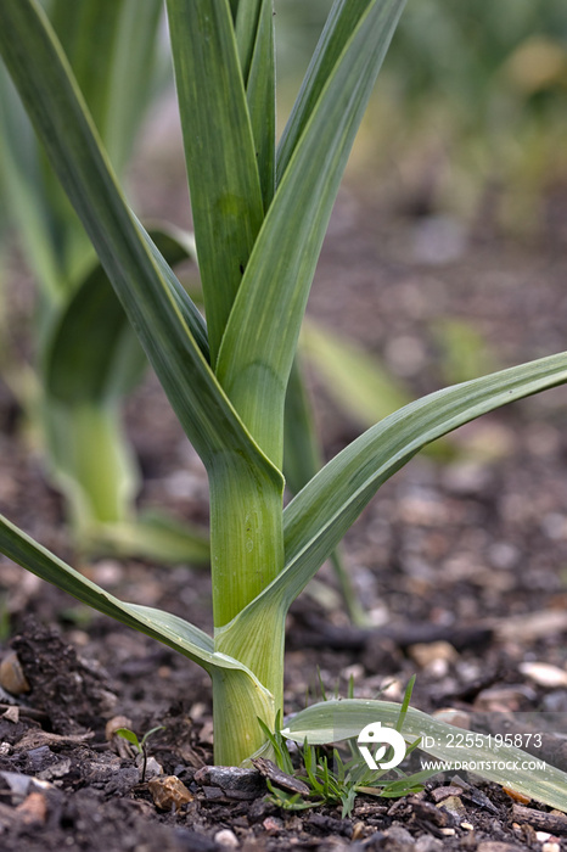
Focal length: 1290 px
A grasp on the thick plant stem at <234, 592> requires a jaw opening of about 2.9 centimetres.
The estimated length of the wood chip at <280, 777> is 2.7 centimetres.
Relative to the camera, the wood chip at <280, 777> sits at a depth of 53.8 centimetres.
